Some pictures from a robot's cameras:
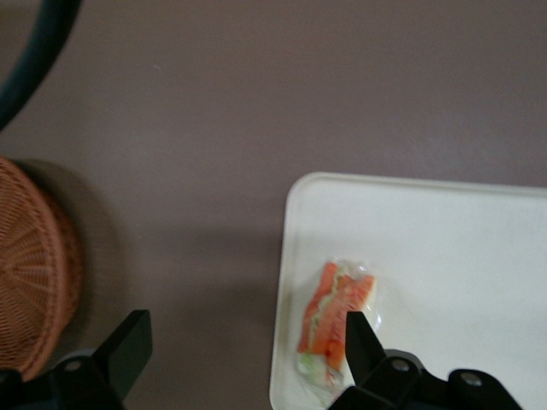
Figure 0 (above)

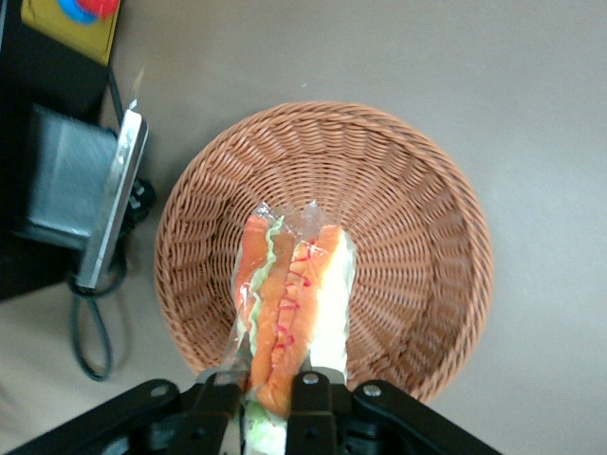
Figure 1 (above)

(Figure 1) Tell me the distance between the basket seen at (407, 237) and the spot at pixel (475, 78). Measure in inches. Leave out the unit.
6.3
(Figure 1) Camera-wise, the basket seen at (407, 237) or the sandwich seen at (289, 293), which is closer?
sandwich
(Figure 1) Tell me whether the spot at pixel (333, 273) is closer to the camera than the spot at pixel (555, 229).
yes
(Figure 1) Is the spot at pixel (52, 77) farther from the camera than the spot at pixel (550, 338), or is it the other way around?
spot at pixel (550, 338)
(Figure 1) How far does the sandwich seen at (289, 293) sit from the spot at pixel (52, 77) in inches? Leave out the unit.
11.7
